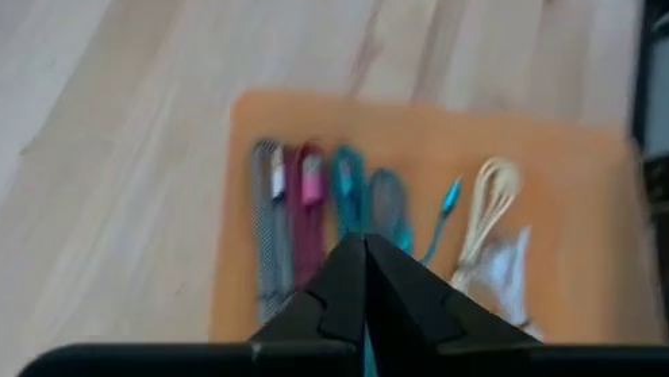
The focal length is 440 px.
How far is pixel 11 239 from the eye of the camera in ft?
0.865

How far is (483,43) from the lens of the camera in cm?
36.4

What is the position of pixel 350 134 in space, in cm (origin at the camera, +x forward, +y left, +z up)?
(32.3, -1.2, 4.0)

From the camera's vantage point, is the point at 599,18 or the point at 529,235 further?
the point at 599,18

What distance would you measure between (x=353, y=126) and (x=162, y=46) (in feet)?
0.497

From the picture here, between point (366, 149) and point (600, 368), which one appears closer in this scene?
point (600, 368)

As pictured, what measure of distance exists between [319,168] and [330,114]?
48mm

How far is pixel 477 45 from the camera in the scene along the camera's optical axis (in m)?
0.363

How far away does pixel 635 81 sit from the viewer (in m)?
0.385

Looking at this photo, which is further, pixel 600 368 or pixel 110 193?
pixel 110 193

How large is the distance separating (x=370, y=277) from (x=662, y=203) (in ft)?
1.038

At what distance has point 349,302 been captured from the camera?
0.071 metres

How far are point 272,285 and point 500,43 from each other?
27.1 cm

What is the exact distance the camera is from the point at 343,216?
0.303 m

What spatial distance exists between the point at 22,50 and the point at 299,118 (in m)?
0.198

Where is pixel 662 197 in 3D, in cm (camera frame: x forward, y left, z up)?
(31.4, -23.2, -0.6)

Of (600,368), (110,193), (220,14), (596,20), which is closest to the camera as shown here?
(600,368)

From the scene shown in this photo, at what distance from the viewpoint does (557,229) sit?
336 mm

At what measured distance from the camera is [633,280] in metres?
0.336

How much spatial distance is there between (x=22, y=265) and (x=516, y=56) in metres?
0.394

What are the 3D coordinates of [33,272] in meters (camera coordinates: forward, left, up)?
(0.262, 0.185, -0.051)

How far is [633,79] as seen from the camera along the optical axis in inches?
15.13

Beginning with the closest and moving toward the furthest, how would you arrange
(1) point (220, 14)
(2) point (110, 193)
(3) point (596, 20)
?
(2) point (110, 193) → (1) point (220, 14) → (3) point (596, 20)
